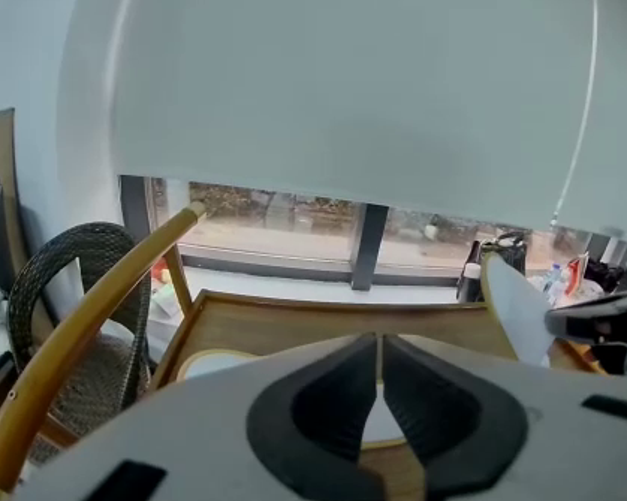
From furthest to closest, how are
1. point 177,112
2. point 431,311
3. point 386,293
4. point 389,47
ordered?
point 386,293
point 177,112
point 389,47
point 431,311

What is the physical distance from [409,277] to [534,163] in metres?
0.698

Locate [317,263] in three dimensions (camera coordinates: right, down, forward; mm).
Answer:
(17, 55, 936)

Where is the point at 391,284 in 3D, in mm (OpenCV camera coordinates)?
(322, 152, 917)

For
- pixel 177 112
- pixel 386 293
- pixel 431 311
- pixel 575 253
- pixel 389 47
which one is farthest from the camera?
pixel 575 253

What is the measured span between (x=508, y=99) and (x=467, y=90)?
16.8 centimetres

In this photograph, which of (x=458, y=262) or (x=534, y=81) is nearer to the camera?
(x=534, y=81)

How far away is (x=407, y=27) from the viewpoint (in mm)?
410

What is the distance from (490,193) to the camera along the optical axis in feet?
1.995

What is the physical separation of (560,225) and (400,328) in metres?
1.060

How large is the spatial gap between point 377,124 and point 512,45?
0.567 metres

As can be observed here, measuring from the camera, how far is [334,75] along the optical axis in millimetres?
501

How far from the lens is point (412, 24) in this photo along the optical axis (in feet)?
1.323

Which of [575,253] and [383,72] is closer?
[383,72]

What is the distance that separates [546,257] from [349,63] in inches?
68.15

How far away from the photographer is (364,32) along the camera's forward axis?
0.435 meters

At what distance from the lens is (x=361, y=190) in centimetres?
64.2

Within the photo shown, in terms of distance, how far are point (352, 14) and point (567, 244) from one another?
191.4 centimetres

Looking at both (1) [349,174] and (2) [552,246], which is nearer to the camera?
(1) [349,174]

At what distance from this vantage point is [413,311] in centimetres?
36.9

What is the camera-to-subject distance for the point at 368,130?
22.09 inches

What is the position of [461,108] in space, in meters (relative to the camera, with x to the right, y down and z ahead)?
(0.423, -0.429, 0.496)

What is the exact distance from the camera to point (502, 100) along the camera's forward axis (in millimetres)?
460
